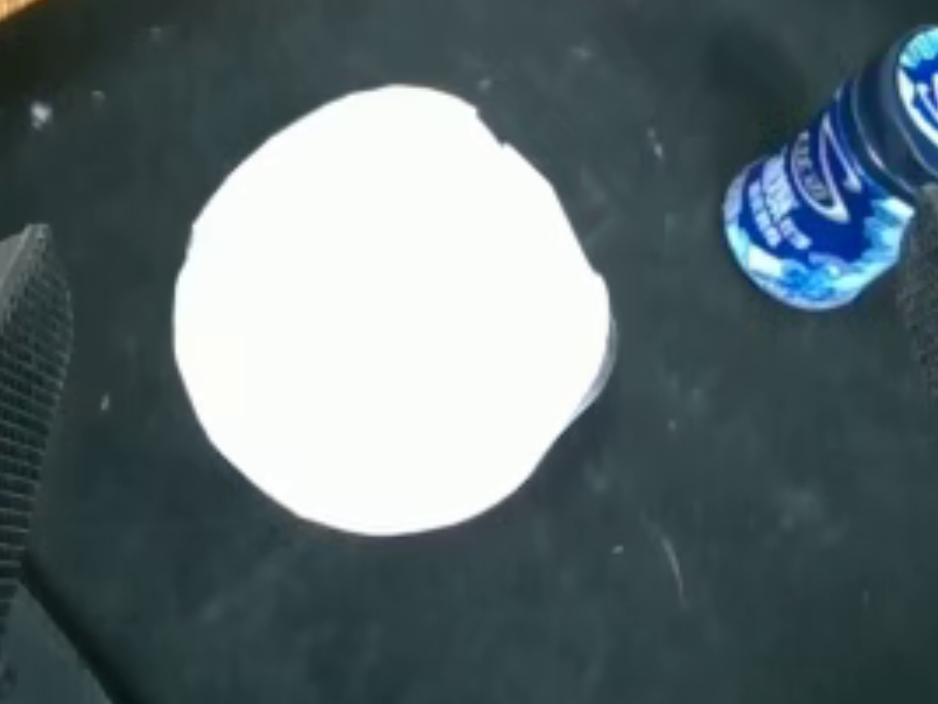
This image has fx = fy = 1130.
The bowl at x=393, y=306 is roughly 4in across.
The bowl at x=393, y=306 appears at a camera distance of 11in.
